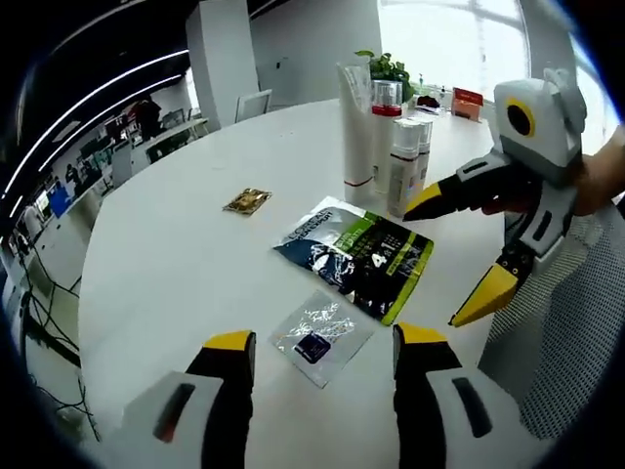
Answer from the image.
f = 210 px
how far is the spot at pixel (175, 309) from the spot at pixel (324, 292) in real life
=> 6.7in.
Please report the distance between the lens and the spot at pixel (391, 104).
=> 8.6in.
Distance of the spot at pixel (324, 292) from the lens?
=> 7.5in.
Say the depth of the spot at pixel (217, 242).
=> 10.1in.
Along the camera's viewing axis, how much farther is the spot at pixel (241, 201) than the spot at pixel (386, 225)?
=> 3.2in.
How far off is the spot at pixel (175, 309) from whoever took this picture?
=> 7.2in.
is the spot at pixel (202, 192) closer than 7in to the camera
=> No.
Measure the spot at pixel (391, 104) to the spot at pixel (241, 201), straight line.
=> 10.6in.
